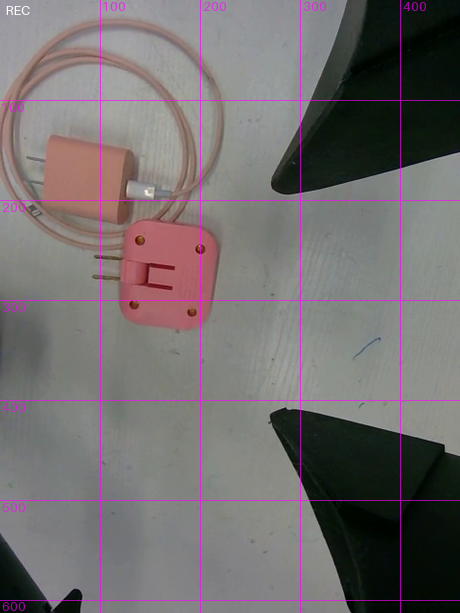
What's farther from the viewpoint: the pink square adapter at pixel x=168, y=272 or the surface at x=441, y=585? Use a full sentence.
For the pink square adapter at pixel x=168, y=272 versus the surface at x=441, y=585, the deeper object is the pink square adapter at pixel x=168, y=272.
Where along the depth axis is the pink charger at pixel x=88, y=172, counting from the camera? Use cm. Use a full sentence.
The scene depth at the pink charger at pixel x=88, y=172 is 20.4 cm.
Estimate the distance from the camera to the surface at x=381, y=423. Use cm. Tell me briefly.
The depth of the surface at x=381, y=423 is 28.1 cm.
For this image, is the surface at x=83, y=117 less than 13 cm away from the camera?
No
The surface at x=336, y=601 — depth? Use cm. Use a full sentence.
The surface at x=336, y=601 lies at roughly 31.8 cm from the camera.
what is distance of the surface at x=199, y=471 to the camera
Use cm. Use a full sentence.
The surface at x=199, y=471 appears at a camera distance of 28.1 cm.
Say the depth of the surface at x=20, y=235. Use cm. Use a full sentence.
The camera is separated from the surface at x=20, y=235 by 23.5 cm.
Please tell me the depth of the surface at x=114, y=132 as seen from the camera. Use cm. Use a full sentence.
The distance between the lens and the surface at x=114, y=132 is 22.4 cm.
